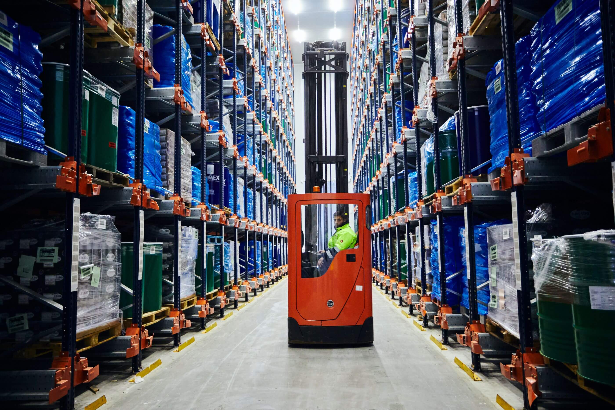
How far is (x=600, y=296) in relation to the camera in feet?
7.36

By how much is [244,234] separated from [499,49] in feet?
22.2

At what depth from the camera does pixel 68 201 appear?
3.09 m

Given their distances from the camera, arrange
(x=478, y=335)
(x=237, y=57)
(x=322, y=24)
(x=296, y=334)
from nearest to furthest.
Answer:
(x=478, y=335) → (x=296, y=334) → (x=237, y=57) → (x=322, y=24)

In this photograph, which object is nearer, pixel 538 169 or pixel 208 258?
pixel 538 169

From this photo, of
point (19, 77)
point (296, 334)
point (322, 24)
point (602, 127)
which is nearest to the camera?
point (602, 127)

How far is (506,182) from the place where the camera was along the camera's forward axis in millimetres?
3186

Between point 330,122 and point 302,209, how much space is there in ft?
18.2

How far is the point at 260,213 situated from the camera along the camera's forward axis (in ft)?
39.4

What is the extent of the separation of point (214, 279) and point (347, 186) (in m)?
2.93

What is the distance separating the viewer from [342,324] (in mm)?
5363

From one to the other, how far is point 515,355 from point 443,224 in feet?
7.38

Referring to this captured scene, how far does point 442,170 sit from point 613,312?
11.4 feet

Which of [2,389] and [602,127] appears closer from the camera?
[602,127]

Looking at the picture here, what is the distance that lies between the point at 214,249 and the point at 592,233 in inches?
225

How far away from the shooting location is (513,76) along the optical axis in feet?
10.3

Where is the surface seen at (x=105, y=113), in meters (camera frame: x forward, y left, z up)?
(3.87, 1.75, 0.79)

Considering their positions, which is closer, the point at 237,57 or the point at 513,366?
the point at 513,366

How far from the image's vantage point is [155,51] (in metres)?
5.55

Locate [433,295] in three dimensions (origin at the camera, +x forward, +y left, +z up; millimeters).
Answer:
(6078, -1725, -1243)

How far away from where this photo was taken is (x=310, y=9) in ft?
66.4

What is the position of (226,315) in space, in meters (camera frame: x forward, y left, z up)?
(7.72, 1.41, -1.93)

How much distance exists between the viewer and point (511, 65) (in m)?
3.18
